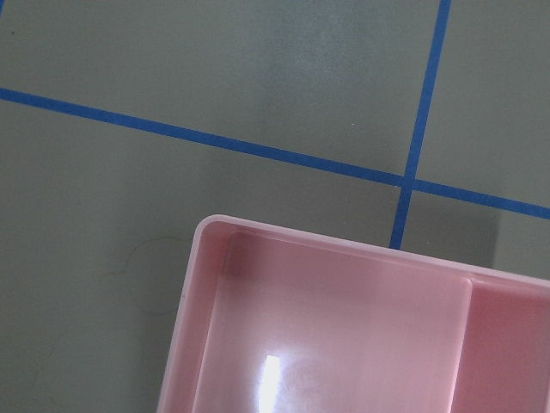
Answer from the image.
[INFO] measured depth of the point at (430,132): 359 millimeters.
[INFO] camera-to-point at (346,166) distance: 357 millimeters.
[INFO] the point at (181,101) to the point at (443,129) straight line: 238 millimeters.
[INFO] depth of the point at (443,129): 359 millimeters.
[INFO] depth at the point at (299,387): 344 millimeters.
